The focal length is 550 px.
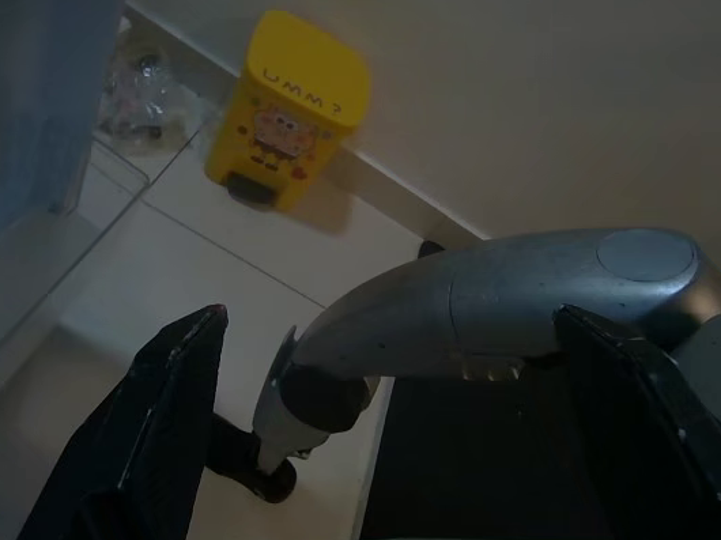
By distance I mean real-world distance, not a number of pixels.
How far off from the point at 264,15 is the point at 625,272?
0.883 m

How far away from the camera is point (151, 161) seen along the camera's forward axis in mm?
1009

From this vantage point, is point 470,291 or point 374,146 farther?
point 374,146

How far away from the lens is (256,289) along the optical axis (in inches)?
37.75

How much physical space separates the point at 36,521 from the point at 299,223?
1.056m

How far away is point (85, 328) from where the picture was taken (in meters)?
0.738

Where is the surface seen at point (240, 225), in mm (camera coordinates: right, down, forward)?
(-227, -86, 1028)

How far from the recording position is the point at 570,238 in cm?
34.4

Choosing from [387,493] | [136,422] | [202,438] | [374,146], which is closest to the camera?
[136,422]

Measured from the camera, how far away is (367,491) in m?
0.863

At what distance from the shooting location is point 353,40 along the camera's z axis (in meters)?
1.036

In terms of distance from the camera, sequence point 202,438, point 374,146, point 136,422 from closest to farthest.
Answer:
point 136,422, point 202,438, point 374,146

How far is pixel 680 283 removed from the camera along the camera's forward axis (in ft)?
0.972

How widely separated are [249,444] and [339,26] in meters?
0.763

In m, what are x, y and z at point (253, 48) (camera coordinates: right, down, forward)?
(-0.181, -0.378, 0.920)

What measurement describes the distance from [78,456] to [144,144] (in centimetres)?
104.8

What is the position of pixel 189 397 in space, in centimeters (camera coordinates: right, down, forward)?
(-2.9, 2.1, 9.1)

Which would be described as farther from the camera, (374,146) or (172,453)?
(374,146)

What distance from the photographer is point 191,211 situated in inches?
38.90

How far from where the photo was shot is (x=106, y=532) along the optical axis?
6.9 cm

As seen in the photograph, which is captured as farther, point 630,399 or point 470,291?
point 470,291

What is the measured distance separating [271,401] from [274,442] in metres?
0.081

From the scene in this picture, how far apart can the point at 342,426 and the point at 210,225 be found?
584 millimetres
